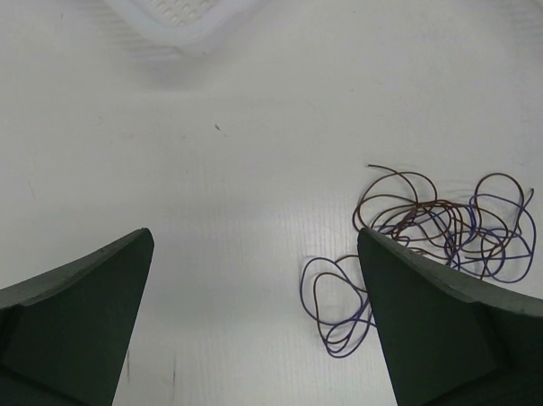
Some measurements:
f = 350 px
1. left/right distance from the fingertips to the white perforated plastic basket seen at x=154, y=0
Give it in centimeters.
It comes to 8.8 cm left.
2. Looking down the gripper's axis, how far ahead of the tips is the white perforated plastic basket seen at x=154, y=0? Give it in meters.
The white perforated plastic basket seen at x=154, y=0: 0.292 m.
